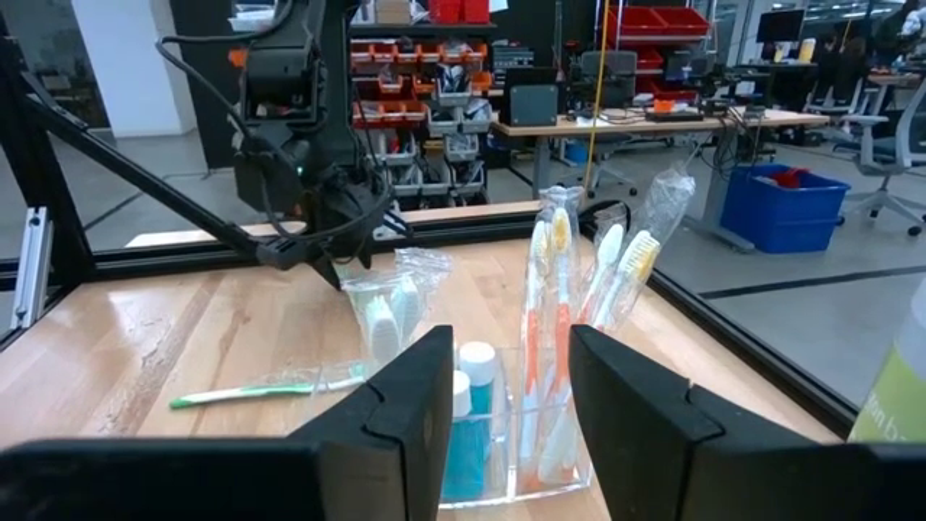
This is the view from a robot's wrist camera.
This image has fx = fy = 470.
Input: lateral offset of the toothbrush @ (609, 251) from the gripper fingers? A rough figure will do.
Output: right 9 cm
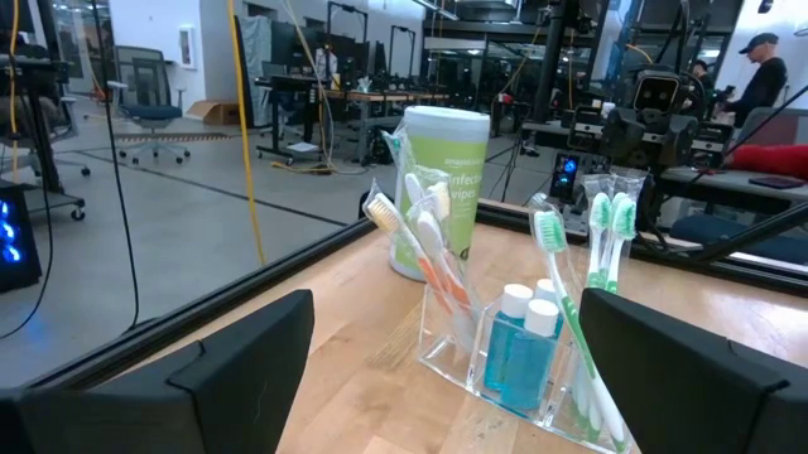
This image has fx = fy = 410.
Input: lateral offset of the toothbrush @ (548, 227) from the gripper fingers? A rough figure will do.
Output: right 9 cm
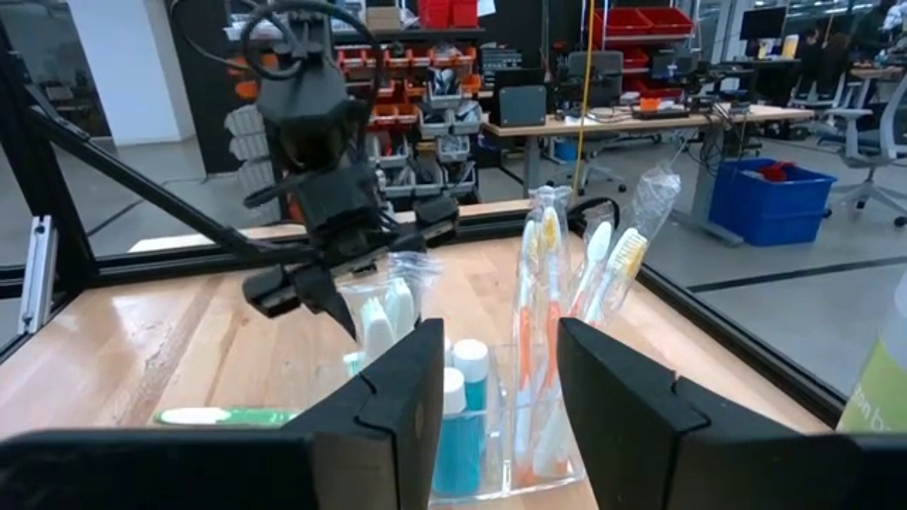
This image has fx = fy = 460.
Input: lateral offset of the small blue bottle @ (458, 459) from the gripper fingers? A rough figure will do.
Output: left 1 cm
